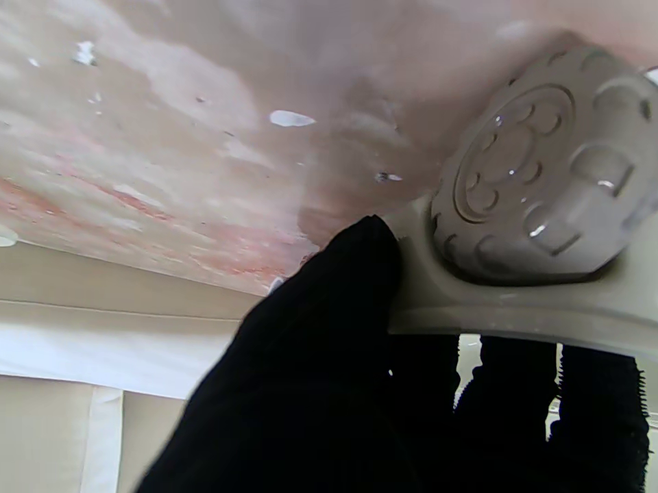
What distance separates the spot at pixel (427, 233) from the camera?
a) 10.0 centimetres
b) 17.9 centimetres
a) 10.0 centimetres
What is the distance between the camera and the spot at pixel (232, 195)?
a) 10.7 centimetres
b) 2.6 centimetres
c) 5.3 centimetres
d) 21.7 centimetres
d) 21.7 centimetres
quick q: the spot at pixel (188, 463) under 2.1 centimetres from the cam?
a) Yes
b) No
b) No
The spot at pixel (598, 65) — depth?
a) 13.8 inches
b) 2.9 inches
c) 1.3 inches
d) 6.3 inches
b) 2.9 inches
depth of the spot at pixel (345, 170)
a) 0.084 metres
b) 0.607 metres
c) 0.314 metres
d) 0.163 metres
d) 0.163 metres
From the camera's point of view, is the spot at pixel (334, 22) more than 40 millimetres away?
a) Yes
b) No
a) Yes
